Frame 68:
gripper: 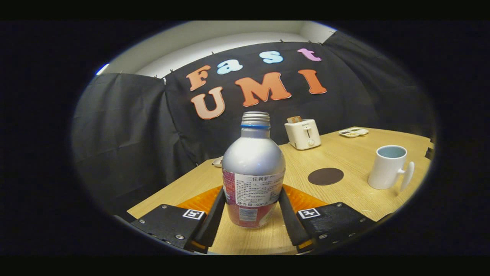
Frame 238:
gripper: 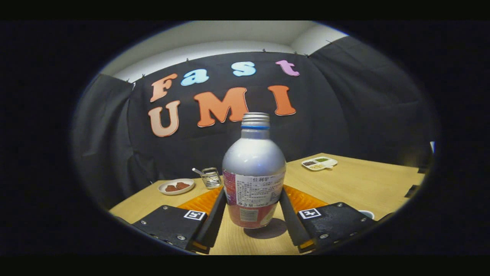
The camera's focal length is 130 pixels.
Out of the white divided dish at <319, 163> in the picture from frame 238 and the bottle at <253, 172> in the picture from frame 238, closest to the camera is the bottle.
